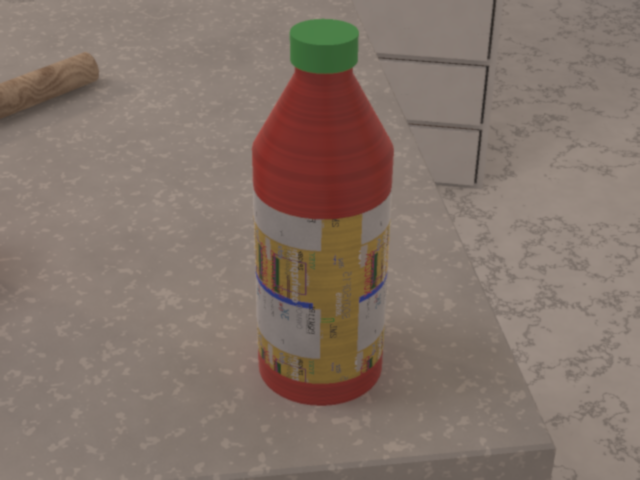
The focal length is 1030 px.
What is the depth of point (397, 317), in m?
0.583
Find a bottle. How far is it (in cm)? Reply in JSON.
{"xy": [321, 225], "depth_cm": 46.1}
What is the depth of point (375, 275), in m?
0.491
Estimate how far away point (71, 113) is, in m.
0.793
